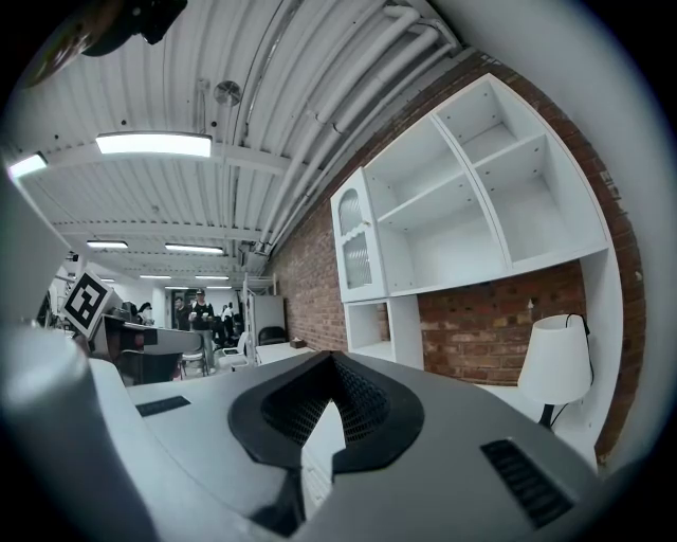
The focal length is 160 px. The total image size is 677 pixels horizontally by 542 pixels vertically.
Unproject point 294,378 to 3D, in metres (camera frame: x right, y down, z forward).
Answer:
(-0.023, 0.056, 0.074)

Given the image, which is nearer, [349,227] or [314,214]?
[349,227]

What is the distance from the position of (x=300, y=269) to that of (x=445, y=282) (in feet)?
5.96

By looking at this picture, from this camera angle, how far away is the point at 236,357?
222.8 centimetres

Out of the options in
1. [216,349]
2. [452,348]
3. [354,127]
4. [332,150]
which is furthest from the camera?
[216,349]

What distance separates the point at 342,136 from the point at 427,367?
1.75 meters

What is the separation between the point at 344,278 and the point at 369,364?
73.3 centimetres

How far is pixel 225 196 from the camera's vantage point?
1.92 m

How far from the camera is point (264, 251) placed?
3189 mm

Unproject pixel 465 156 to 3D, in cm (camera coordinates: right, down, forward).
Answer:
(39.4, -35.9, 35.0)

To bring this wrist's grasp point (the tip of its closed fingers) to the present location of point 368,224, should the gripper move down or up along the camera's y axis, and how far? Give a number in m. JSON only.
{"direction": "up", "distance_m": 0.260}

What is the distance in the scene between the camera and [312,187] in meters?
1.63

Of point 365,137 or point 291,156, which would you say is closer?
point 365,137

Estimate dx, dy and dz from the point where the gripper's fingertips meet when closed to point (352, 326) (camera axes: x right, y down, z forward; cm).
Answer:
(8.2, 23.0, 69.8)

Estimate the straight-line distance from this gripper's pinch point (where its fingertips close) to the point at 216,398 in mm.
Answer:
75

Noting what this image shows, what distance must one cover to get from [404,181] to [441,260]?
49.4cm

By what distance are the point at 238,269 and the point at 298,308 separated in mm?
3067

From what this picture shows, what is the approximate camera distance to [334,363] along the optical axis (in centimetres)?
10.3

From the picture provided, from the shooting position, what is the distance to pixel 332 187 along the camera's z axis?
1.57 m

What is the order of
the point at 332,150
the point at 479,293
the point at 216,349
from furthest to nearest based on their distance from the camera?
the point at 216,349 → the point at 332,150 → the point at 479,293

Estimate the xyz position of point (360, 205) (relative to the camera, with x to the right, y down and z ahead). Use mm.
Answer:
(104, -316, 725)

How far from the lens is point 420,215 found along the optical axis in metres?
0.61

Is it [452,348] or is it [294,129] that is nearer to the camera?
[452,348]

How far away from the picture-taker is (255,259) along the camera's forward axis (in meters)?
3.72

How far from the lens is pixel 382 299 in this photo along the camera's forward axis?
2.092 ft

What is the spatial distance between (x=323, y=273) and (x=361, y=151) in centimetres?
121.9

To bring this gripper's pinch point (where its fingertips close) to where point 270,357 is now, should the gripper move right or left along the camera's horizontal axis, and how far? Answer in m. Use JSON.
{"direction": "left", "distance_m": 0.713}
